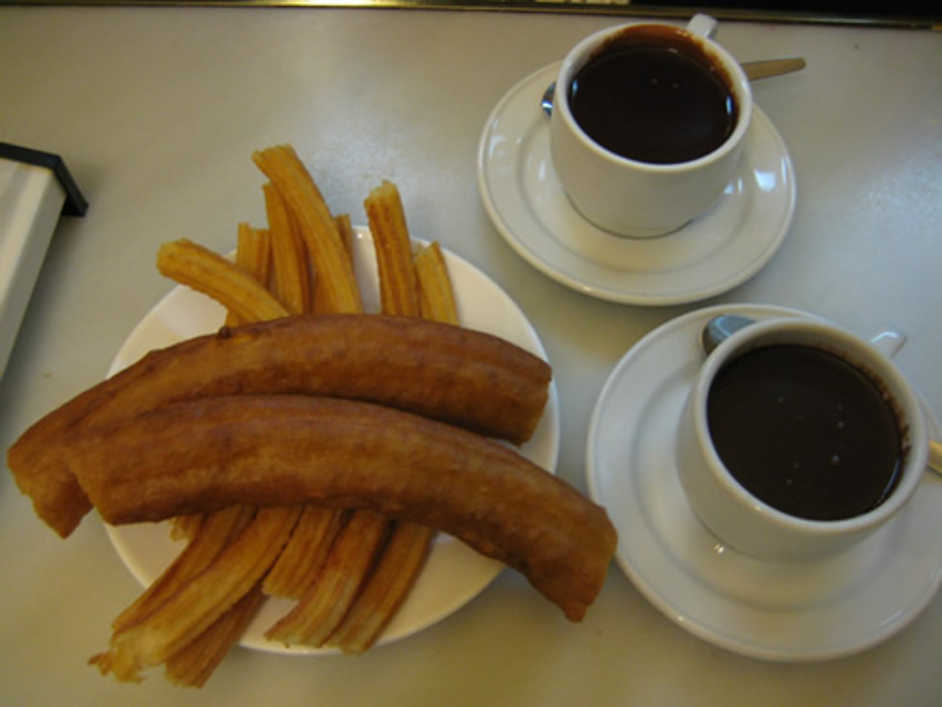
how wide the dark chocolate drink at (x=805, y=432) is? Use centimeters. 7.5cm
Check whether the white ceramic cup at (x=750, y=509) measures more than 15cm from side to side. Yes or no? no
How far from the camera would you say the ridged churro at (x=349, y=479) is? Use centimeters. 38.1cm
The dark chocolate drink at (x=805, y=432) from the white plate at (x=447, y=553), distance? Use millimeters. 145mm
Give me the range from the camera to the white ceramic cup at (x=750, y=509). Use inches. 14.0in
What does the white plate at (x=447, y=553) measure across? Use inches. 7.4in
